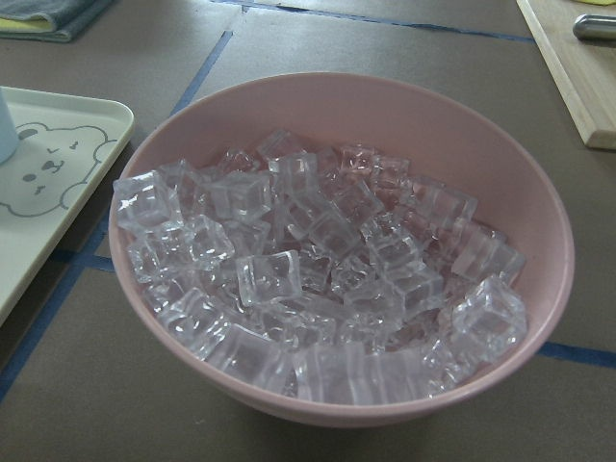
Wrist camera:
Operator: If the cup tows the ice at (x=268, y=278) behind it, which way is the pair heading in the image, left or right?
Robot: Left
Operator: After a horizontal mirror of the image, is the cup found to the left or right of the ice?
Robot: Right
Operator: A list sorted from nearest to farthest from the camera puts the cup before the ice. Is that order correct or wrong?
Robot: Wrong
